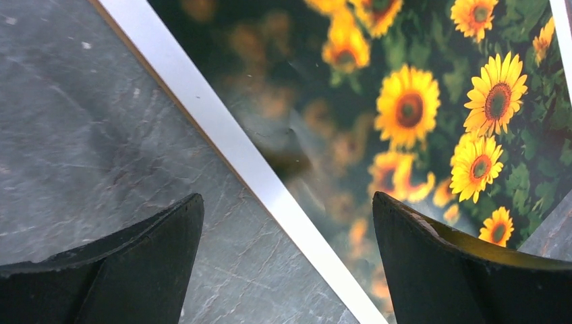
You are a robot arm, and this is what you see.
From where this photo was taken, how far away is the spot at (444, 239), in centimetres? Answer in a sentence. From the viewpoint of this photo, the spot at (444, 239) is 8.5 cm away.
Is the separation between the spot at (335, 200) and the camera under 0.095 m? No.
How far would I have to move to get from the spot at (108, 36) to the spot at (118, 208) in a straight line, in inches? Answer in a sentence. From the spot at (108, 36) to the spot at (118, 208) it is 3.2 in.
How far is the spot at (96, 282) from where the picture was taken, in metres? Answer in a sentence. In camera coordinates, the spot at (96, 282) has a depth of 0.066 m.
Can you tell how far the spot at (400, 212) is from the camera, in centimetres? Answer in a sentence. The camera sees the spot at (400, 212) at a depth of 11.2 cm.
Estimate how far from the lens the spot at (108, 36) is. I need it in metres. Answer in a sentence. Looking through the camera, the spot at (108, 36) is about 0.130 m away.
